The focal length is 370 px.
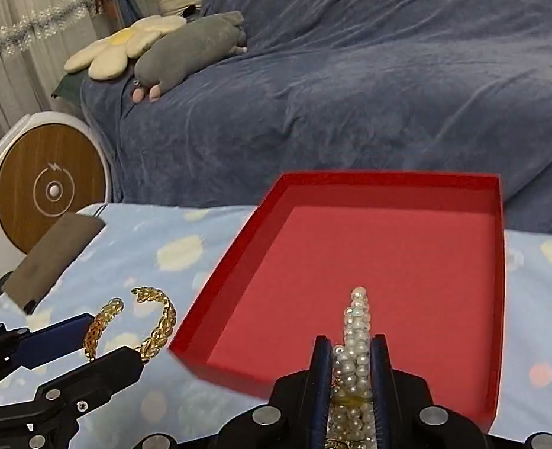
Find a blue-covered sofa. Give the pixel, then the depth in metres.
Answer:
[467,43], 0.770 metres

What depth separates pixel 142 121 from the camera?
44.18 inches

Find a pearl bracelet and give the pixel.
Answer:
(358, 329)

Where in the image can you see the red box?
[494, 293]

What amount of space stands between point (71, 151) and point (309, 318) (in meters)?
1.152

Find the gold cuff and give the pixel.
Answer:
(164, 324)

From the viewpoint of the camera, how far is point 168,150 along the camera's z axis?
109.4 centimetres

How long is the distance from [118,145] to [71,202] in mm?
260

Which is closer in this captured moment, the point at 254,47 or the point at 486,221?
the point at 486,221

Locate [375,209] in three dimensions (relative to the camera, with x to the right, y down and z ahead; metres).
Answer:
(0.109, -0.017, 0.392)

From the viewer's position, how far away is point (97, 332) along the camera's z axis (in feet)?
0.608

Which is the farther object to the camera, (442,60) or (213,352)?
(442,60)

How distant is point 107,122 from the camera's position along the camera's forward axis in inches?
47.23

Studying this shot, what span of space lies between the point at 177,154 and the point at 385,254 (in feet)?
2.898

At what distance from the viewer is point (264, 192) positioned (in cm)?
98.9

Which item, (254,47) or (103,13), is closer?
(254,47)

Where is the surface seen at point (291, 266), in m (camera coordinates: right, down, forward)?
(0.015, 0.043, 0.369)

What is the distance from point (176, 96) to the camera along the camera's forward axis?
107.4 centimetres

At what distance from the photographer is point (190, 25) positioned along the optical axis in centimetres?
117.0

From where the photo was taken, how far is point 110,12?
1.415m

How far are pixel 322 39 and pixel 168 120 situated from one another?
54.1cm
